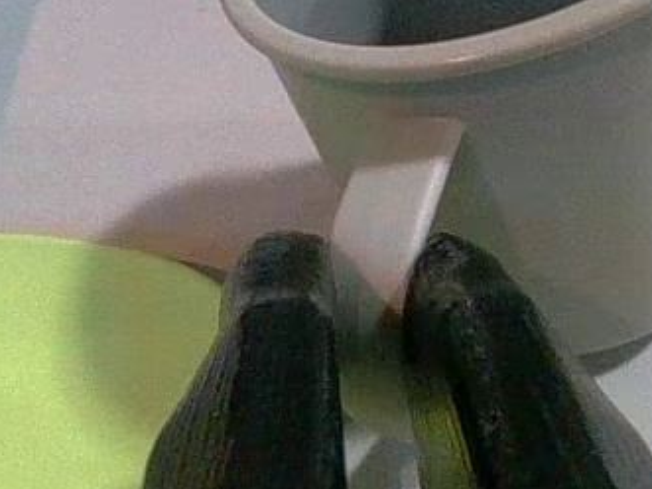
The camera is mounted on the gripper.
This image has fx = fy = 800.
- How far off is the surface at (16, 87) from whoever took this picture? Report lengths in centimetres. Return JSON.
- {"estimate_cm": 25.1}
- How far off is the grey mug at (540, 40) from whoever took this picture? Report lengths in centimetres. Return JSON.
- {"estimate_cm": 9.2}
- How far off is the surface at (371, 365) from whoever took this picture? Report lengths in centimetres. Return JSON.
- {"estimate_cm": 9.5}
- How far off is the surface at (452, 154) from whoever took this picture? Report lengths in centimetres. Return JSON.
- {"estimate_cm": 10.0}
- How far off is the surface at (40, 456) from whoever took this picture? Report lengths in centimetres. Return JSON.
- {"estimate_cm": 15.9}
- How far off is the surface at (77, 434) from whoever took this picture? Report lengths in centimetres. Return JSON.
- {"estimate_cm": 16.0}
